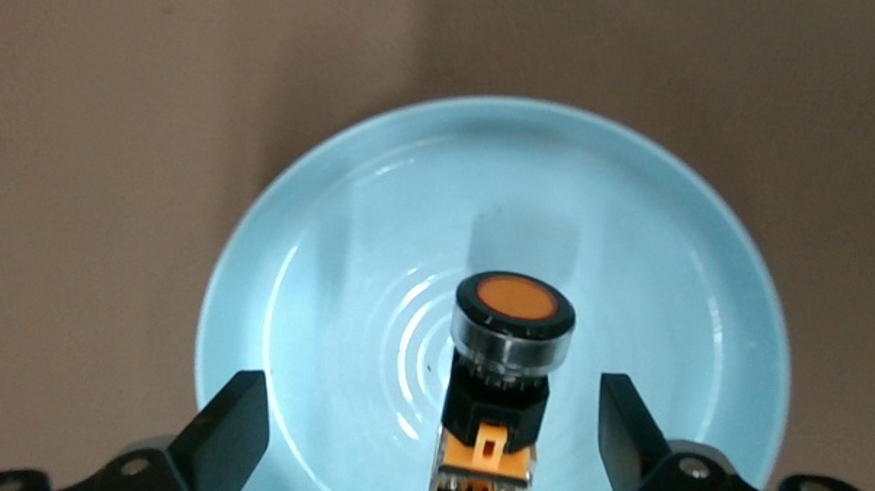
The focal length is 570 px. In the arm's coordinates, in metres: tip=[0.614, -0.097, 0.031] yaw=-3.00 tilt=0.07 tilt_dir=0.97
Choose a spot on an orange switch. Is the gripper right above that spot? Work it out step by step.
Orange switch: pixel (502, 382)
Going straight down, the gripper lands at: (442, 364)
Gap right in the image ≈ 0.020 m
Gap up in the image ≈ 0.010 m (as if seen from straight overhead; perspective puts the point's pixel below the landing spot)
Image right, in the arm's axes = (cos(yaw), sin(yaw)) = (cos(-3.00), sin(-3.00)) = (-0.990, -0.141)
Image up, in the arm's axes = (-sin(yaw), cos(yaw)) = (0.141, -0.990)
Move = gap right · image right + gap up · image up = 0.020 · (-0.990, -0.141) + 0.010 · (0.141, -0.990) = (-0.018, -0.013) m
New position = tip + move = (0.614, -0.097) + (-0.018, -0.013) = (0.596, -0.110) m
Length of the move = √((-0.018)² + (-0.013)²) = 0.022 m
Lined up (within 0.02 m)? 0.022 ≥ 0.02, so no
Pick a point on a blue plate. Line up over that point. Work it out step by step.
Blue plate: pixel (292, 275)
Going straight down, the gripper lands at: (442, 364)
Gap right in the image ≈ -0.049 m
Gap up in the image ≈ 0.032 m
Image right, in the arm's axes = (cos(yaw), sin(yaw)) = (cos(-3.00), sin(-3.00)) = (-0.990, -0.141)
Image up, in the arm's axes = (-sin(yaw), cos(yaw)) = (0.141, -0.990)
Move = gap right · image right + gap up · image up = -0.049 · (-0.990, -0.141) + 0.032 · (0.141, -0.990) = (0.053, -0.025) m
New position = tip + move = (0.614, -0.097) + (0.053, -0.025) = (0.667, -0.122) m
Length of the move = √(0.053² + (-0.025)²) = 0.059 m
Lined up to begin with (within 0.02 m)? 0.059 ≥ 0.02, so no
